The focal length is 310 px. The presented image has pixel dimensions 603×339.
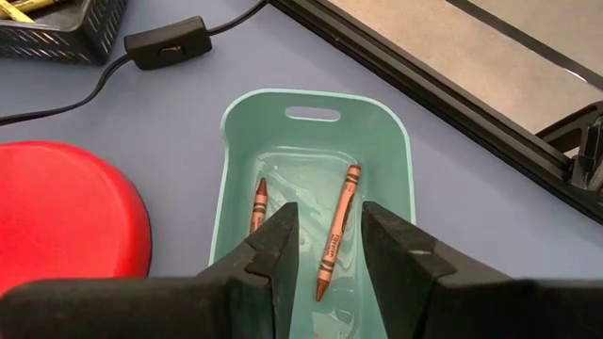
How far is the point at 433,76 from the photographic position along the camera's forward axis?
0.238m

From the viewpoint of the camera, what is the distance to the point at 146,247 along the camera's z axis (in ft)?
0.622

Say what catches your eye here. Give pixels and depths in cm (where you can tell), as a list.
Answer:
- teal tray (316, 113): 20.0 cm
- cord (97, 88)

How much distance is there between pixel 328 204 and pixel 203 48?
0.511ft

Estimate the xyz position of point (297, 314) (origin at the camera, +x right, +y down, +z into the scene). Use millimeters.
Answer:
(-3, 90, 189)

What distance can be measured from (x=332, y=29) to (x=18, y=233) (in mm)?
251

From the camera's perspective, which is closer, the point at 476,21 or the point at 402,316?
the point at 402,316

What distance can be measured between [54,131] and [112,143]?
1.74 inches

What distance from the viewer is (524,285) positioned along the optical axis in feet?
0.123

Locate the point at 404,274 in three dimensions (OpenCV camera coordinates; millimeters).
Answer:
(24, 24, 71)

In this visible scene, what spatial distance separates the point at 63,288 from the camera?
0.117 feet

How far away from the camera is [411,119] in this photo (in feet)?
0.794

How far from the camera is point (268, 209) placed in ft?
0.684

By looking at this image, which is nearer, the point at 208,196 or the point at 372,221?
the point at 372,221

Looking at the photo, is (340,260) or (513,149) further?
(513,149)

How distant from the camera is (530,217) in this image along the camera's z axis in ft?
0.720

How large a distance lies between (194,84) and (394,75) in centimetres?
15.8

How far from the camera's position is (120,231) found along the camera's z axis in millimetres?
177
